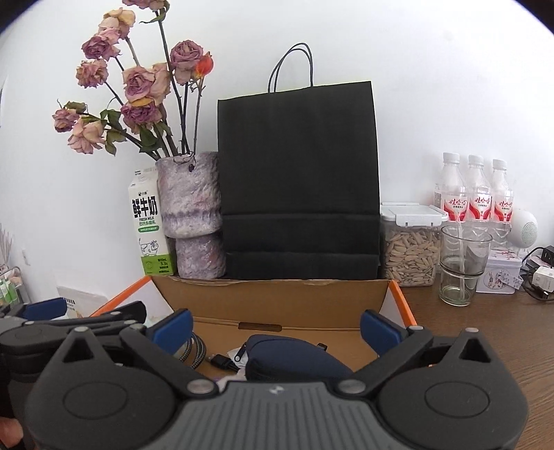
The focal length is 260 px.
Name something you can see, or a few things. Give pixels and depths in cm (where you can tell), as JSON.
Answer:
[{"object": "open cardboard box", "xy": [277, 305], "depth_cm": 30.4}, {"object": "navy pouch", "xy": [294, 357]}]

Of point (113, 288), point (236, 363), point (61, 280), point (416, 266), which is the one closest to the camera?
point (236, 363)

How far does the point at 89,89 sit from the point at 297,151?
69.3cm

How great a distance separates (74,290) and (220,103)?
93.0 centimetres

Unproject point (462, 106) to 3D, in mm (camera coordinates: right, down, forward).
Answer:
(355, -277, 341)

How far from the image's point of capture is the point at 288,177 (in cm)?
37.1

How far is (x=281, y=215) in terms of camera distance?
39.0 centimetres

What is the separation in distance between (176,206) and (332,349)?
12.84 inches

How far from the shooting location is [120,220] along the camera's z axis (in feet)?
2.01

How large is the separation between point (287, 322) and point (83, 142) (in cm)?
42.8

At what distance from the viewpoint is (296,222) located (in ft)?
1.27

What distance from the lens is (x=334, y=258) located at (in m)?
0.39

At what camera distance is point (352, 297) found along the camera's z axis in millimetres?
282

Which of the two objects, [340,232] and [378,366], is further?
[340,232]

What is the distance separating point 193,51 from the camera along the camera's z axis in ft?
0.88

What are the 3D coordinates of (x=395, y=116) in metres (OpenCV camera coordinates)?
(0.214, -0.244, 0.388)

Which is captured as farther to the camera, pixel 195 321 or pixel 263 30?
pixel 263 30

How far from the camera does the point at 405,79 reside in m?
0.36
